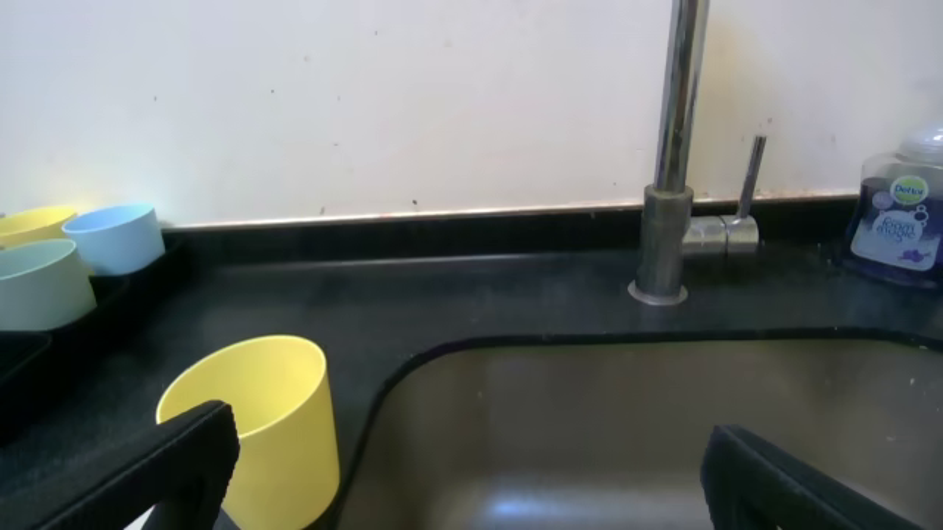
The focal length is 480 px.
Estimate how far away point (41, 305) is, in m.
0.378
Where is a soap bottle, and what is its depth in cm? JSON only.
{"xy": [901, 206], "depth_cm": 40.7}
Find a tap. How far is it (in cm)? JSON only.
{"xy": [671, 162], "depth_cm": 36.7}
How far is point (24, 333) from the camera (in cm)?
36.6
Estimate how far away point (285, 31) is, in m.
0.433
